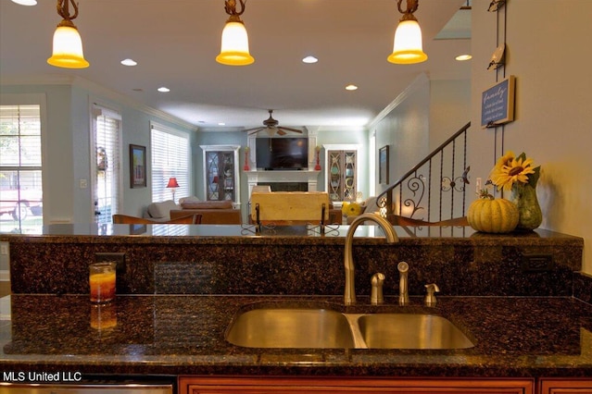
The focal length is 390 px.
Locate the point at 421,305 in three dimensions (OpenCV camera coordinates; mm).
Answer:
(413, 359, 1274)

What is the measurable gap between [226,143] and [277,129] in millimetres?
1868

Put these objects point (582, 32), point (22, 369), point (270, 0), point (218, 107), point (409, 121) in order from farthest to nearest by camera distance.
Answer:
point (218, 107) > point (409, 121) > point (270, 0) > point (582, 32) > point (22, 369)

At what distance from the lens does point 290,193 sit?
4.76ft

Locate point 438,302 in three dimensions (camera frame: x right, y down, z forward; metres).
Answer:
(0.48, 0.36, 1.30)

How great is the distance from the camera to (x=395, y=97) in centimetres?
595

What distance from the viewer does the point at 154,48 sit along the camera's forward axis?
372 centimetres

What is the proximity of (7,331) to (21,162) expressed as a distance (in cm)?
470

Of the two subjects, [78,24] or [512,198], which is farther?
[78,24]

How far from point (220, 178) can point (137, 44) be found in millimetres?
6189

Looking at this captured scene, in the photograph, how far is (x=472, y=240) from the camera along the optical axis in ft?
4.39

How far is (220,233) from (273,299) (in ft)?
1.08

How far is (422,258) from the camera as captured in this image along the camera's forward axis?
136 centimetres

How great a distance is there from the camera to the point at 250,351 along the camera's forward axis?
94 centimetres

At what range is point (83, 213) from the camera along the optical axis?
5.07 metres

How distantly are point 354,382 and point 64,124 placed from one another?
5.09m

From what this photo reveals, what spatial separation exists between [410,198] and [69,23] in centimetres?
499

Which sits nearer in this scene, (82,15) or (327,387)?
(327,387)

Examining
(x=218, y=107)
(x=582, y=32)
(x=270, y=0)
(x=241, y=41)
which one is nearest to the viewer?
(x=582, y=32)

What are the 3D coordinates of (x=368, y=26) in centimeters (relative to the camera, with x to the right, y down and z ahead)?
(59, -139, 315)

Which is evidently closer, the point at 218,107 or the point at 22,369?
the point at 22,369

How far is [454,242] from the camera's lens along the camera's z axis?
4.40 feet

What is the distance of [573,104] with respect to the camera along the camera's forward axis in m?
1.36
